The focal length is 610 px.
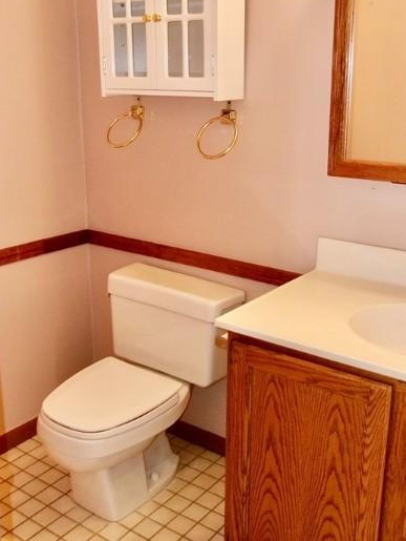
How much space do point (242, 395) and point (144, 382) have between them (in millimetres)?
621

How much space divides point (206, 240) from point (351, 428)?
103 cm

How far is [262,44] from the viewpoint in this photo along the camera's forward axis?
1.94m

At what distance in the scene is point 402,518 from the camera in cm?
141

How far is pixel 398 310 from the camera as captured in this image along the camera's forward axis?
1678 millimetres

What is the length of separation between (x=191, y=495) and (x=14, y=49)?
177 cm

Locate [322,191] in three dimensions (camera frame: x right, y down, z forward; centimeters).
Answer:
(38, -25, 192)

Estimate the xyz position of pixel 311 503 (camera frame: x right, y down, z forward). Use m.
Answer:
(0.28, 0.60, 1.56)

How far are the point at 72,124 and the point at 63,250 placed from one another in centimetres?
53

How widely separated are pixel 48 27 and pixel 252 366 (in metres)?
1.60

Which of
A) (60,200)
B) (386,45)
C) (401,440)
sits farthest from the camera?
(60,200)

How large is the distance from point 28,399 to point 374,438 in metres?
1.62

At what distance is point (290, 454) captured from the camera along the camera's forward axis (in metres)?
1.57

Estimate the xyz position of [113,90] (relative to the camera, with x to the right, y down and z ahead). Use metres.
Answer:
(-0.31, -0.63, 2.15)

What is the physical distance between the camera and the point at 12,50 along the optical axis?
7.39 feet

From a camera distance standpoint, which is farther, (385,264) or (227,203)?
(227,203)

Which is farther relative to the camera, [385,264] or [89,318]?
[89,318]

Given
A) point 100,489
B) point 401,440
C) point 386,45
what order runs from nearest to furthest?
point 401,440, point 386,45, point 100,489

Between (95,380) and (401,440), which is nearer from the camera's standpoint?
(401,440)

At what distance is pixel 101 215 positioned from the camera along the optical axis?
8.60ft

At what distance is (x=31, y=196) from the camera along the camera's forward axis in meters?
2.44

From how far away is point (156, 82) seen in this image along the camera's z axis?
79.6 inches

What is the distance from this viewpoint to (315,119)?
189cm
